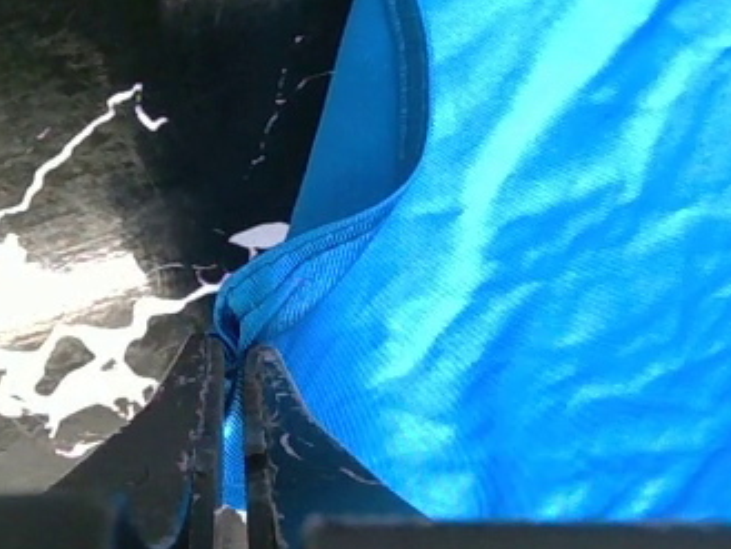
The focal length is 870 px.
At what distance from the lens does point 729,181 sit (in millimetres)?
240

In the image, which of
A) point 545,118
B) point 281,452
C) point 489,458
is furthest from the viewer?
point 489,458

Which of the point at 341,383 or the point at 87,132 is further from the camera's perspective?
the point at 341,383

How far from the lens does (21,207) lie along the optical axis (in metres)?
0.165

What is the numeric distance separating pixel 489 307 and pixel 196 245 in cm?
8.2

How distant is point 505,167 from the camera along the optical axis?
0.205 m

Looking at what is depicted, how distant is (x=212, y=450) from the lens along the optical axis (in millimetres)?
97

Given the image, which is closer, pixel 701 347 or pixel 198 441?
pixel 198 441

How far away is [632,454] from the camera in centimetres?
29.5

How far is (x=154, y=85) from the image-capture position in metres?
0.163

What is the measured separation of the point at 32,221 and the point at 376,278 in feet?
0.265

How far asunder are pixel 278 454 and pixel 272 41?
0.099m

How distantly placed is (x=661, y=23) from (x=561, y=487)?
15.2 cm

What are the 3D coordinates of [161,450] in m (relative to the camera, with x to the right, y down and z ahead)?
(-0.022, 0.019, 0.092)

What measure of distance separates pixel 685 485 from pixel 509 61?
0.627 ft

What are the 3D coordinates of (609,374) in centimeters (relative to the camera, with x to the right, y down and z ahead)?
(7.1, 2.9, 26.7)

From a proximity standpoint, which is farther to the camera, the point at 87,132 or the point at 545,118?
the point at 545,118

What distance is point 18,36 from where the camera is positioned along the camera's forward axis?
5.78 inches

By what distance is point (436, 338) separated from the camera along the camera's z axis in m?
0.227

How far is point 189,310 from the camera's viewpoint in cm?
19.6

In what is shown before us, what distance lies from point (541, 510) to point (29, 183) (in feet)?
0.657

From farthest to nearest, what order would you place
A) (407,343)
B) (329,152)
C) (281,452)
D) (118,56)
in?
(407,343) → (329,152) → (118,56) → (281,452)

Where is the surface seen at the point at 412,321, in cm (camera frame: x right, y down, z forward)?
(1.1, 1.2, 22.0)
